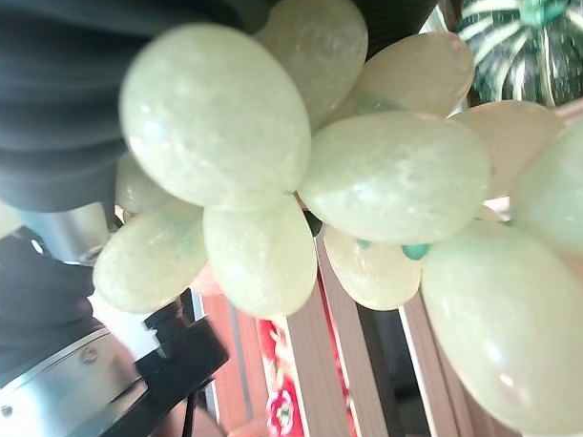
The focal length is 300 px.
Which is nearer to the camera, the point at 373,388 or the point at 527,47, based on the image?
the point at 527,47

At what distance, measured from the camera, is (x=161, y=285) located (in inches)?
3.08

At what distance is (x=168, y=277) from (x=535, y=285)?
0.083 meters

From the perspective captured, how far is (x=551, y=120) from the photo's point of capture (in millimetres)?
74

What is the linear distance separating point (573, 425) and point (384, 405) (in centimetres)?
44.4

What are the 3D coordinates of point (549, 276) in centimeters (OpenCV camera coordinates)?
(5.2, 1.2, 6.3)

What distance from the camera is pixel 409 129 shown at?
0.211 ft

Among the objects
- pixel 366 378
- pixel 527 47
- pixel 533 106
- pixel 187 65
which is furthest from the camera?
pixel 366 378

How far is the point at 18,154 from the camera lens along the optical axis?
6.6 cm

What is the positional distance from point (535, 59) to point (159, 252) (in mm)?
443

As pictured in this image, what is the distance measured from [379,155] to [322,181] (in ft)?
0.042

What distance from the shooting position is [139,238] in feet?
0.249

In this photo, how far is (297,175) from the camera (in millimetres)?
65

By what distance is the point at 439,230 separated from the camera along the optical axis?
0.065m

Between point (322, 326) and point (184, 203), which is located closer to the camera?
point (184, 203)

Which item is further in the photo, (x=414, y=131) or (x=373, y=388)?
(x=373, y=388)

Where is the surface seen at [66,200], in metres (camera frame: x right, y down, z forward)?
(-0.065, -0.005, 0.086)

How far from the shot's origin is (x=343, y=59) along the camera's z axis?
0.240 ft

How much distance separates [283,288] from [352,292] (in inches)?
1.14

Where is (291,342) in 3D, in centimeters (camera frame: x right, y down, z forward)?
(0.0, 15.3, 36.8)

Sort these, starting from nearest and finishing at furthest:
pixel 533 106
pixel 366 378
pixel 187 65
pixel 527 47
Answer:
pixel 187 65 → pixel 533 106 → pixel 527 47 → pixel 366 378

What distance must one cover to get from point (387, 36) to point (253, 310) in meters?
0.076

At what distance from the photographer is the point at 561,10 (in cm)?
32.6
